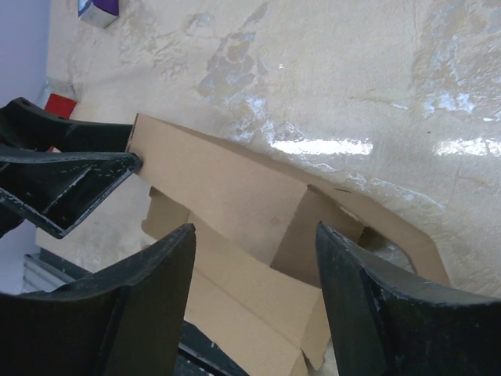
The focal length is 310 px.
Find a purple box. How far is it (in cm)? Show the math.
Location: (98, 13)
Opposite edges: (78, 14), (118, 14)
Span in pixels = 118 - 78 = 40 px
True span ≈ 5.7 cm
Distance from the camera = focal length * true span / span in pixels = 310 * 5.7 / 40 = 44.2 cm
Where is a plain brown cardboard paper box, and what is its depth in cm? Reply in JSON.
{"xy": [260, 201], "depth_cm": 17.4}
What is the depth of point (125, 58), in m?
0.446
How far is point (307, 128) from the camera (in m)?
0.263
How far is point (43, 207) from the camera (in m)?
0.230
